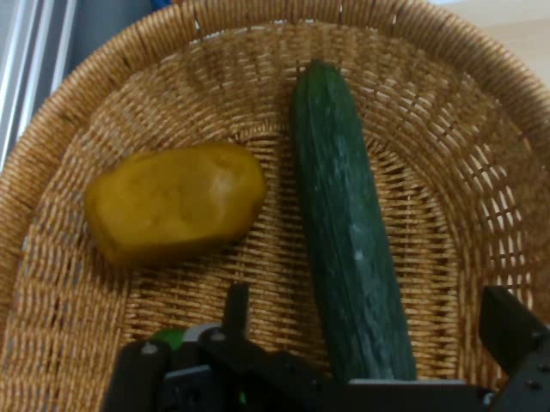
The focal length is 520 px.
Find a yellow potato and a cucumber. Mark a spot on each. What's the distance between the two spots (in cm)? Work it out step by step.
Yellow potato: at (177, 201), depth ≈ 24.6 cm
Cucumber: at (344, 215), depth ≈ 23.3 cm
Offset across the image ≈ 7.7 cm
Depth offset = 24.6 - 23.3 = 1.3 cm
Straight-line distance = sqrt(offset across the image^2 + depth offset^2) = sqrt(7.7^2 + 1.3^2) = 7.8 cm
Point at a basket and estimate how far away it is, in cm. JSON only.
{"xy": [430, 104], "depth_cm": 25.6}
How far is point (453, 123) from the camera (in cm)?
25.2
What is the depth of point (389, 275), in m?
0.226
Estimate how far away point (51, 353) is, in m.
0.260
